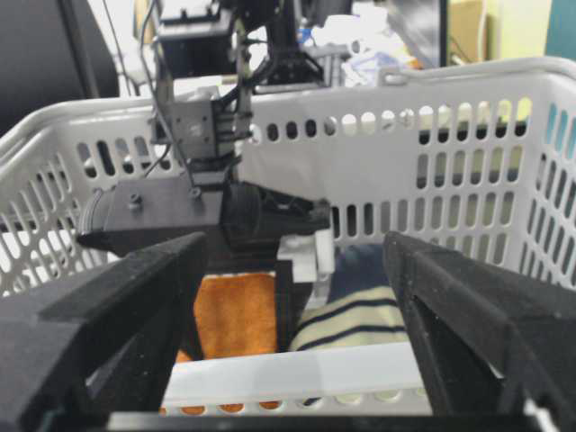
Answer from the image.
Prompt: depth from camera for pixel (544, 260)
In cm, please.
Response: 40.4 centimetres.

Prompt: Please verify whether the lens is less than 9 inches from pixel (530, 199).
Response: no

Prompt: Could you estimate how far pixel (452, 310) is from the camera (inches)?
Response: Close to 4.1 inches.

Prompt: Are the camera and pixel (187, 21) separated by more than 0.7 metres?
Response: no

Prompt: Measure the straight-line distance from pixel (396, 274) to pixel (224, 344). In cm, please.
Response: Straight line: 23.2 centimetres.

